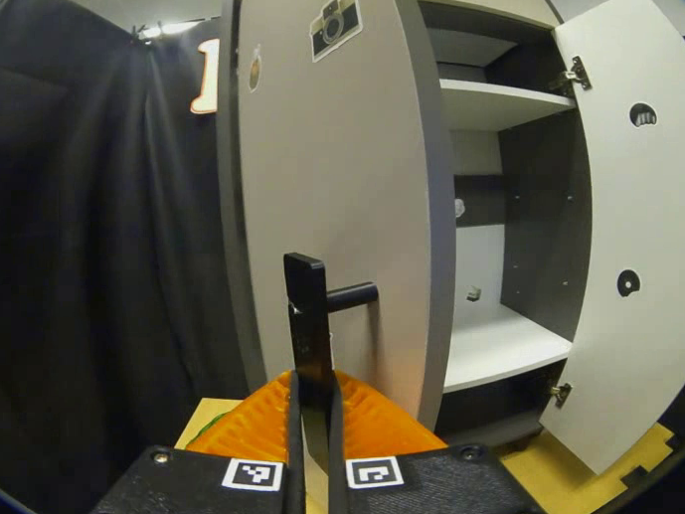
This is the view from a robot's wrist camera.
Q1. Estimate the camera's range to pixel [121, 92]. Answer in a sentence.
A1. Seen from the camera, pixel [121, 92] lies at a depth of 65.5 centimeters.

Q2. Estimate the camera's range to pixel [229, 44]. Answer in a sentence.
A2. Seen from the camera, pixel [229, 44] lies at a depth of 27.0 centimeters.

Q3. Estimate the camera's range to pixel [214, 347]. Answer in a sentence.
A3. Seen from the camera, pixel [214, 347] lies at a depth of 99.9 centimeters.

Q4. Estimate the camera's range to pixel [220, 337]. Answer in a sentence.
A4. Seen from the camera, pixel [220, 337] lies at a depth of 99.4 centimeters.

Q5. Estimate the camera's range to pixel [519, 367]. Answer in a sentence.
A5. Seen from the camera, pixel [519, 367] lies at a depth of 42.8 centimeters.

